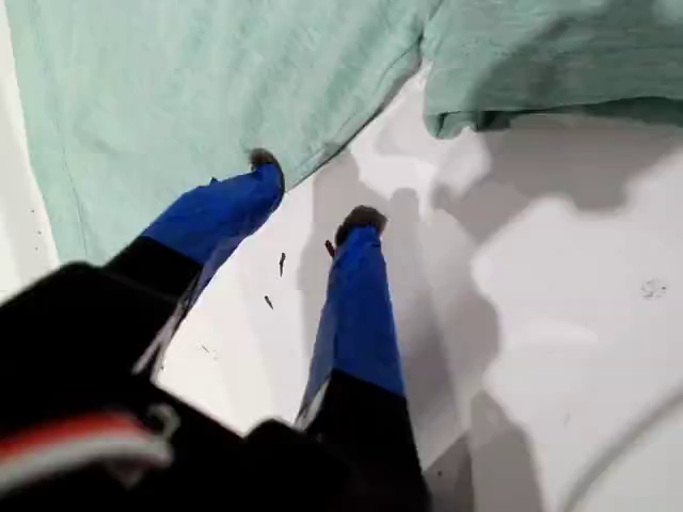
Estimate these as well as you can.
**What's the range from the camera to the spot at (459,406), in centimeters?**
It's roughly 19.6 cm from the lens.

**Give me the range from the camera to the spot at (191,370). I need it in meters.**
That's 0.250 m.

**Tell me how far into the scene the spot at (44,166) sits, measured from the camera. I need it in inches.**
About 11.1 in from the camera.

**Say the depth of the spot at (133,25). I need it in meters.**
Roughly 0.245 m.

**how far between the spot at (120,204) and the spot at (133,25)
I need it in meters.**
About 0.084 m.

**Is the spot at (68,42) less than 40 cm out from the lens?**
yes

